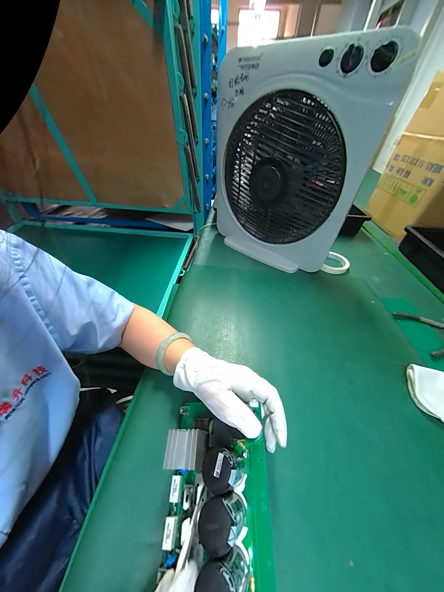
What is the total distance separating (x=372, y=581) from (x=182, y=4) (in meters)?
1.015

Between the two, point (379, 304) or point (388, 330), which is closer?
point (388, 330)

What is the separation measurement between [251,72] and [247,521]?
2.291 ft

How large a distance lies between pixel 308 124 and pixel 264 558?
631 millimetres

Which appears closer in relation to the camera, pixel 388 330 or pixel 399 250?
pixel 388 330

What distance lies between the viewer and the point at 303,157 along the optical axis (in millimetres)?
420

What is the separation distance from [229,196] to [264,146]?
0.549ft

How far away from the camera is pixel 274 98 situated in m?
0.391

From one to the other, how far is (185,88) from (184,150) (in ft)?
0.465

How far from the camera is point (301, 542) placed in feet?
0.702

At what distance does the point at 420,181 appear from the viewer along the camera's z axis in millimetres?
639

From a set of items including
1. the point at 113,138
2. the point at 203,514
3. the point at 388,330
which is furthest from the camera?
the point at 113,138

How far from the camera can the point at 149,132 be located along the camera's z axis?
63.6 cm

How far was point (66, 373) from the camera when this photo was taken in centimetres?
24.2

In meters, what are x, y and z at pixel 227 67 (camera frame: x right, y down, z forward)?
(0.012, -0.490, 0.423)

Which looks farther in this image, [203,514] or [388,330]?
[388,330]

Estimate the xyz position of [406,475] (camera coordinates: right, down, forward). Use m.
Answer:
(0.244, 0.238, 0.262)

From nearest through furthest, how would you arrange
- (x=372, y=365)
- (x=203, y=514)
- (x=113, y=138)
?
(x=203, y=514), (x=372, y=365), (x=113, y=138)

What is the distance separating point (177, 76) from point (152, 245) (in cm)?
61.1

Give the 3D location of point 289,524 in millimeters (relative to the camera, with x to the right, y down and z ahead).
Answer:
(77, 258, 223)

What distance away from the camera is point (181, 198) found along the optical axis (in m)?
0.799

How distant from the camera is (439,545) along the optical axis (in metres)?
0.220

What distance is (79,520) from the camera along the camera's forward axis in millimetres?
298
